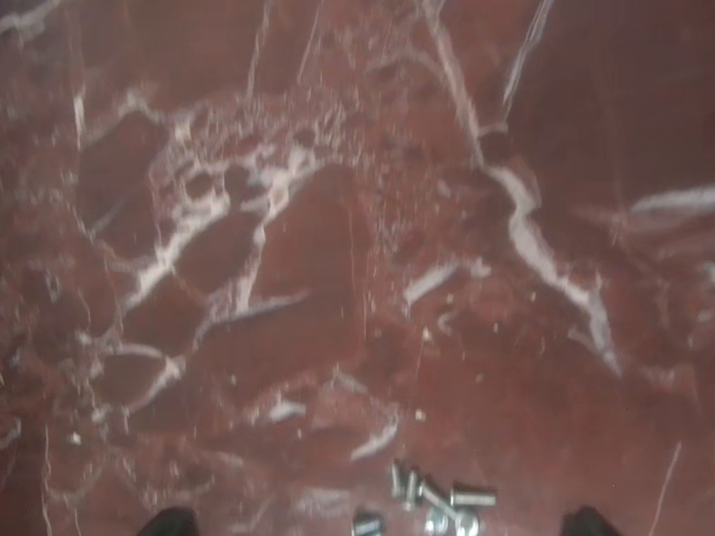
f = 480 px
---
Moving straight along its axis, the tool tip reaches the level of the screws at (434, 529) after 10 cm.
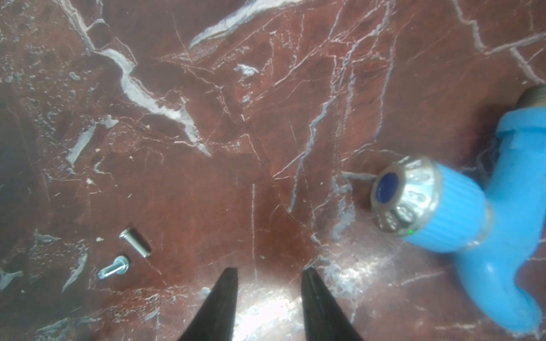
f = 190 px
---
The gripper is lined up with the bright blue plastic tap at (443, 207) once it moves 7 cm right and 4 cm up.
